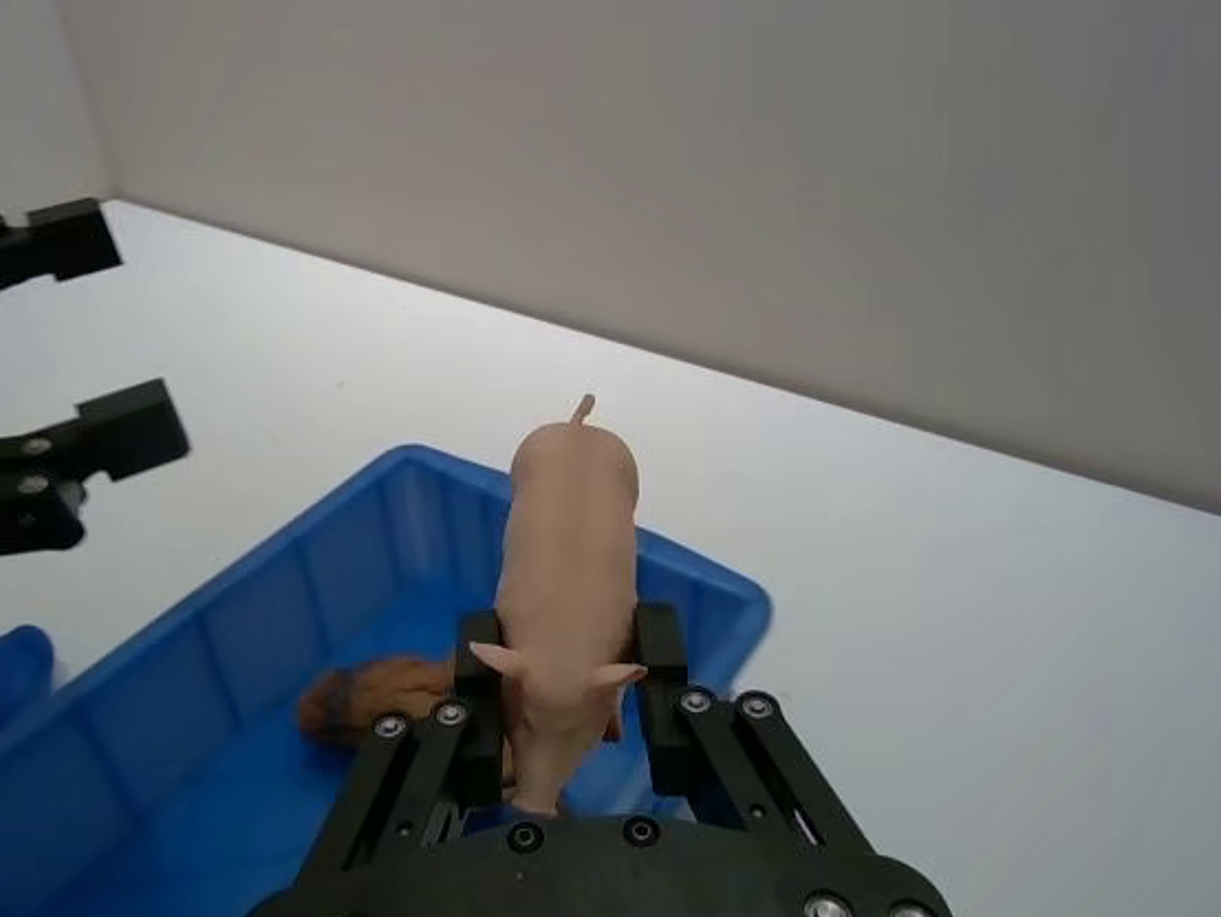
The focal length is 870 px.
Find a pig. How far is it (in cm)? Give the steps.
Location: (569, 541)
Endpoints: (497, 607), (636, 602)
Size in the image = √((636 - 497)² + (607 - 602)²) = 139 px
True size ≈ 2.7 cm
Distance from the camera = focal length × true size / size in the image = 870 × 2.7 / 139 = 16.9 cm
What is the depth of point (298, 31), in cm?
60.8
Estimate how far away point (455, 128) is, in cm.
57.7
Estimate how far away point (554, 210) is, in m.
0.57
